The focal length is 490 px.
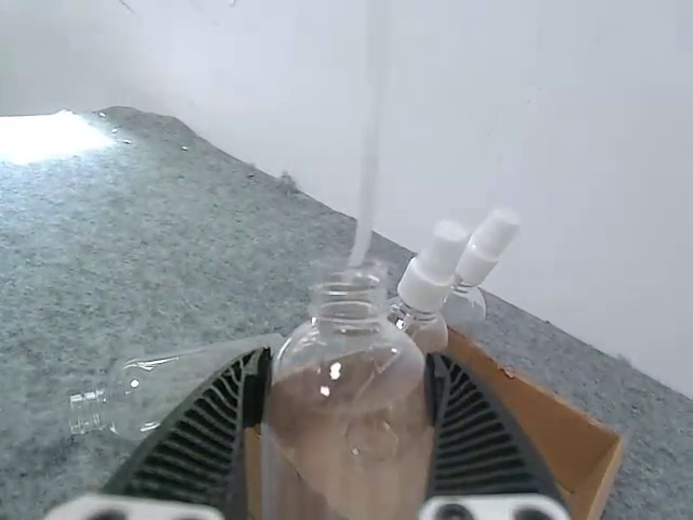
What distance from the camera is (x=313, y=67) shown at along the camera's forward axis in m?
0.549

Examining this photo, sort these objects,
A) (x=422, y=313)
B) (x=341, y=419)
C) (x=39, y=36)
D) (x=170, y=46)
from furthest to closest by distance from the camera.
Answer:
1. (x=39, y=36)
2. (x=170, y=46)
3. (x=422, y=313)
4. (x=341, y=419)

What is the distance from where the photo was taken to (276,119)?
0.599 metres

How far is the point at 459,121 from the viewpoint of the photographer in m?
0.473

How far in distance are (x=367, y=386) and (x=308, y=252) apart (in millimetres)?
359

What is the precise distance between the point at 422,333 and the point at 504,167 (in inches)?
10.96

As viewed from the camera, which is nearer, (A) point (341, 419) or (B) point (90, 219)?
(A) point (341, 419)

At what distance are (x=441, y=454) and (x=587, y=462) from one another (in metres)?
0.232

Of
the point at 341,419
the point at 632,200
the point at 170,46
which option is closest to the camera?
the point at 341,419

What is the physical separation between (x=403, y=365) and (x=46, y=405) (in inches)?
8.73

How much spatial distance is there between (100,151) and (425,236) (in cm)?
38.3

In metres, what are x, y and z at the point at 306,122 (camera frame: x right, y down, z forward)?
(-0.058, -0.162, 0.574)

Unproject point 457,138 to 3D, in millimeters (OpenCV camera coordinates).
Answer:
(99, -120, 478)

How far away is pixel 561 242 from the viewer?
45.0cm

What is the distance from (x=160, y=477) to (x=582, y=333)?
45.4 centimetres

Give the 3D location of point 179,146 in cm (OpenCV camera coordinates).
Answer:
(-23.0, -14.8, 63.6)

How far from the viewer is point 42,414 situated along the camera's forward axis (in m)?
0.250

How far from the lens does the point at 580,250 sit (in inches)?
17.43

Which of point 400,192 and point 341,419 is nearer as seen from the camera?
point 341,419

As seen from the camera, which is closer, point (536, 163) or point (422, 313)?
point (422, 313)

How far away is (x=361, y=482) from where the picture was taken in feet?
0.377

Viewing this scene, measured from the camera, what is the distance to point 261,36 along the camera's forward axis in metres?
0.579

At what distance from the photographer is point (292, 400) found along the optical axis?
0.120m
